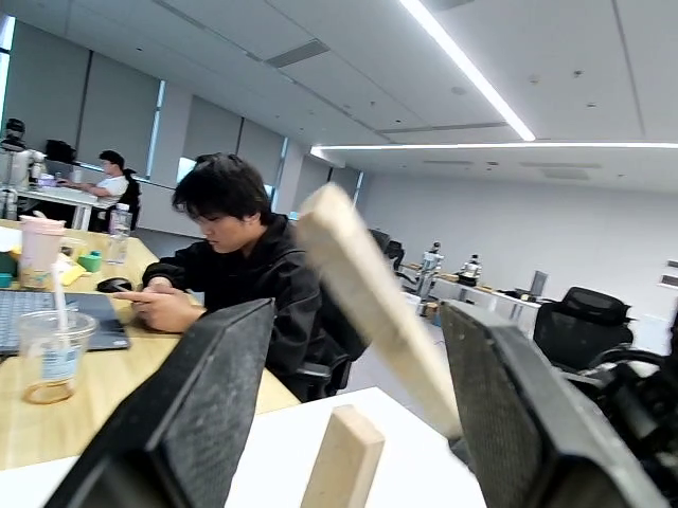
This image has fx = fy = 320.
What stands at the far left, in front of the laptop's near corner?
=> A clear plastic cup with a straw
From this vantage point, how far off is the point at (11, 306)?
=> 689 mm
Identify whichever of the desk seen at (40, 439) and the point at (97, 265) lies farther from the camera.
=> The point at (97, 265)
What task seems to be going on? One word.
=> Stacking
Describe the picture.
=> A gripper's two dark fingers frame pale wooden blocks over a white surface in an office, with a person in black sitting at a desk looking at a phone.
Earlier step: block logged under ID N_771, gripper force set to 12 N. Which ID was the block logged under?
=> The block was logged under ID N_771.
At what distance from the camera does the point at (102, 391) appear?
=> 534 mm
